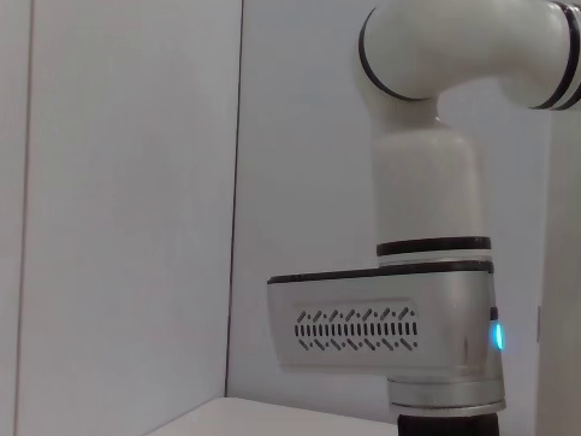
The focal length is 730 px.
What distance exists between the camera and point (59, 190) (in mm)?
639

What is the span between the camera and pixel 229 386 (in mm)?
991

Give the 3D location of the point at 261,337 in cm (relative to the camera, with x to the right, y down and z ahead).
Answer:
(-3.8, 15.9, 97.3)

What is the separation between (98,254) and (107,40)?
8.00 inches

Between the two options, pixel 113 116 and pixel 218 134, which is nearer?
pixel 113 116

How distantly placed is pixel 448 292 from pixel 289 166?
58.4cm

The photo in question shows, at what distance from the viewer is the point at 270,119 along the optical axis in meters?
0.977

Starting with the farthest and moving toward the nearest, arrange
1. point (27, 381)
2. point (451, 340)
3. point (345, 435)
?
point (345, 435) → point (27, 381) → point (451, 340)

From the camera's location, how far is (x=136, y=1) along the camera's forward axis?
0.735 metres

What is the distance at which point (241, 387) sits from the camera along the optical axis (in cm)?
97.8

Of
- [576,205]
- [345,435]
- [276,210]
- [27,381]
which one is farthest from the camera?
[576,205]

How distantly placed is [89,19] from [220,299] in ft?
1.381

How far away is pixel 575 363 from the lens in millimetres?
1637

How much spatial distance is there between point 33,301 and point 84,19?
0.830 ft

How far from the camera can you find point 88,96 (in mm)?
669

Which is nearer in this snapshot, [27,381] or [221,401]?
[27,381]

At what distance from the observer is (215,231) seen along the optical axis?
3.064 feet

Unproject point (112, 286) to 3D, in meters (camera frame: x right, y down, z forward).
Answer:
(-0.175, 0.067, 0.723)

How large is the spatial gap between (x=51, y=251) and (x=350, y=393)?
1.475 ft

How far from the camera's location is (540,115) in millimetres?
888

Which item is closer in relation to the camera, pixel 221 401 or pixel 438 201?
pixel 438 201

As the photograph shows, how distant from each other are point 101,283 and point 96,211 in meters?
0.071

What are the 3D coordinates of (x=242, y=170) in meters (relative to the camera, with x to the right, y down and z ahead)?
(-0.065, -0.065, 0.989)
